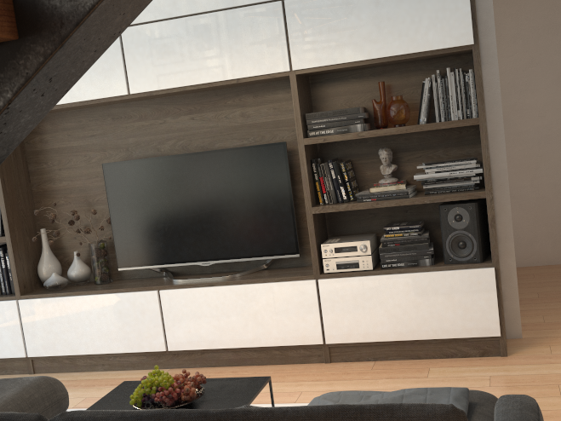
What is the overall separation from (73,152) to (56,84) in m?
4.24

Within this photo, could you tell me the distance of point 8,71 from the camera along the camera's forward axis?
87 centimetres

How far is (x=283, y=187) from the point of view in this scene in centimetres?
451

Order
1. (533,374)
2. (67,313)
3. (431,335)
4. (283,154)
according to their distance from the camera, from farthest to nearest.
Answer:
1. (67,313)
2. (283,154)
3. (431,335)
4. (533,374)

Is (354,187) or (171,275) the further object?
(171,275)

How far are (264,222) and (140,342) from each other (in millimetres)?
1080

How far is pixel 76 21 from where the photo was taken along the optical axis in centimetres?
84

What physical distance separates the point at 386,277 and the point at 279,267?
794mm

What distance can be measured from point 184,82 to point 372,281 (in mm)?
1573

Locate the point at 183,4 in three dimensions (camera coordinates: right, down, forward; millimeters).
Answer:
(-551, -1168, 4323)

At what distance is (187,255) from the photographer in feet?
15.6

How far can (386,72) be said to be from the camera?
4388 mm

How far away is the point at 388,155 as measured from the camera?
4.32m

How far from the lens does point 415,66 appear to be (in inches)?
171

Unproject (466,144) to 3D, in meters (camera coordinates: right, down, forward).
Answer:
(1.07, -0.38, 4.32)

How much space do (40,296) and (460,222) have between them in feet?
8.80

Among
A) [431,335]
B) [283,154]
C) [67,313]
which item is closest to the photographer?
[431,335]

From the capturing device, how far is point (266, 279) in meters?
4.43

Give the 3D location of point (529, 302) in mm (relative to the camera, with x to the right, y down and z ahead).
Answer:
(1708, 635, 5144)

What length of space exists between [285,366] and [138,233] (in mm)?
1267

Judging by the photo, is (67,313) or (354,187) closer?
(354,187)

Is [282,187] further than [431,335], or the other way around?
[282,187]

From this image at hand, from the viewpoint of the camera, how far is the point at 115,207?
4.84 metres
